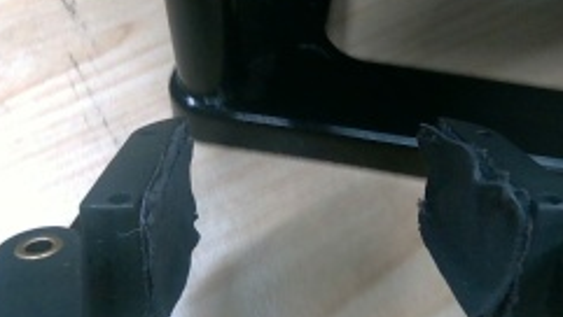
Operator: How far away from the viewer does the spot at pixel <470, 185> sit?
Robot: Around 8.5 cm.
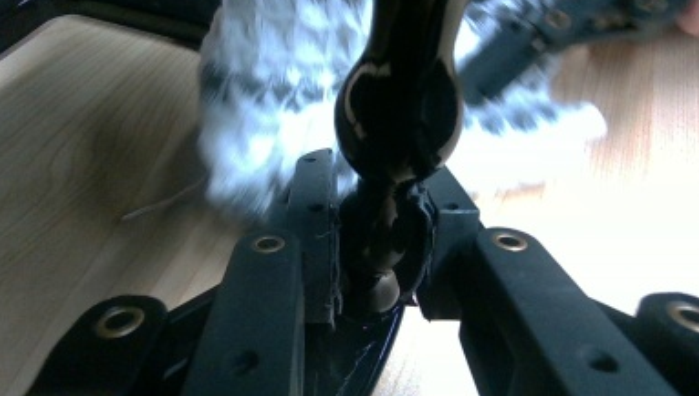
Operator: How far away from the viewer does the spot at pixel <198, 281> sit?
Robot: Around 12.0 cm.
